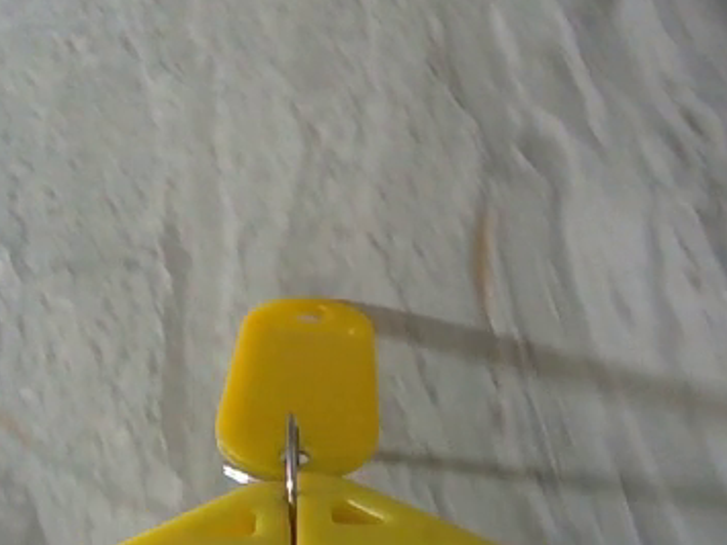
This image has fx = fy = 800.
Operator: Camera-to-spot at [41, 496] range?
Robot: 0.145 m.
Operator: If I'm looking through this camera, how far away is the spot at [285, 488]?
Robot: 0.090 m.
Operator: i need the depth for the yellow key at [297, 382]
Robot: 0.122 m.
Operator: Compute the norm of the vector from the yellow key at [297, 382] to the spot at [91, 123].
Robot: 0.075 m.
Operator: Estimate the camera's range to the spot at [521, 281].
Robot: 0.141 m.
